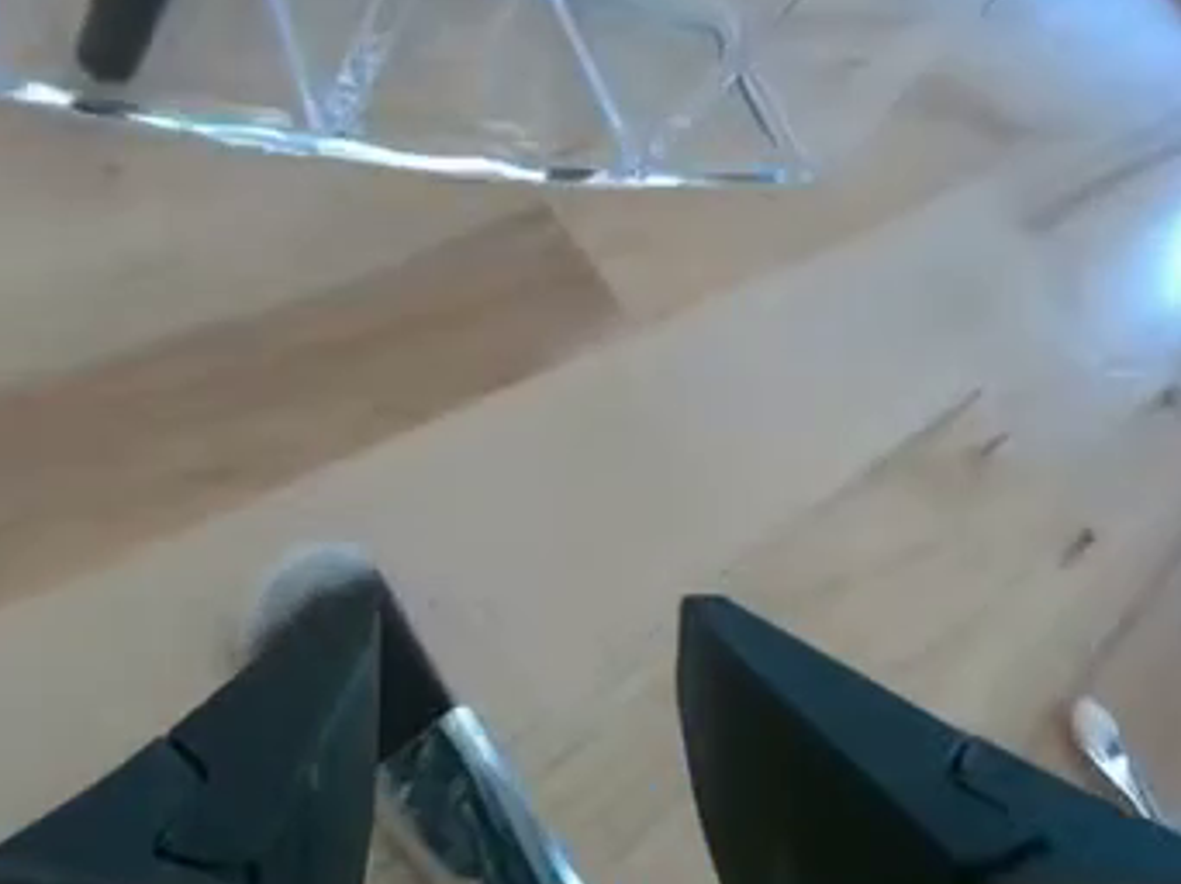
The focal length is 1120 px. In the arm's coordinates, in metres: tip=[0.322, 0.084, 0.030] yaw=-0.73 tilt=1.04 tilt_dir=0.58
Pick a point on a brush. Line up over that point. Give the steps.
Brush: at (471, 837)
Where the gripper would land: (387, 784)
Gap right in the image ≈ 0.012 m
Gap up in the image ≈ -0.006 m
Image right, in the arm's axes = (cos(yaw), sin(yaw)) = (cos(-0.73), sin(-0.73)) = (0.745, -0.667)
Image up, in the arm's axes = (-sin(yaw), cos(yaw)) = (0.667, 0.745)
Move = gap right × image right + gap up × image up = 0.012 × (0.745, -0.667) + (-0.006) × (0.667, 0.745) = (0.005, -0.012) m
Target = tip + move = (0.322, 0.084) + (0.005, -0.012) = (0.327, 0.072) m
Length of the move = √(0.005² + (-0.012)²) = 0.013 m
Lined up before moving (within 0.02 m)? 0.013 < 0.02, so yes
